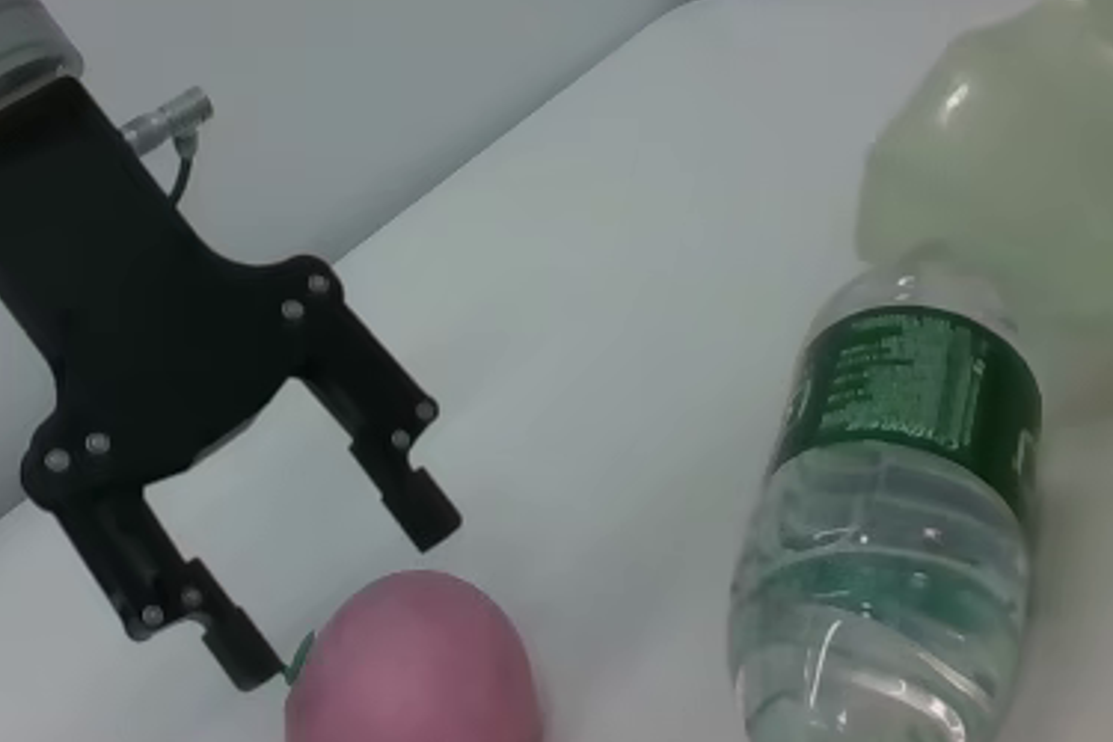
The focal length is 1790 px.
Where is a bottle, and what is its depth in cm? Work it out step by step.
Pixel: (880, 595)
Endpoints: (738, 574), (1022, 621)
Span in pixels = sqrt((1022 - 738)^2 + (621 - 574)^2) = 288 px
True span ≈ 5.9 cm
Depth = focal length * true span / span in pixels = 1790 * 5.9 / 288 = 36.7 cm
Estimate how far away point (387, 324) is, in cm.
79.0
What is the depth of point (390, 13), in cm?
90.9
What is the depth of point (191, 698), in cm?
59.7
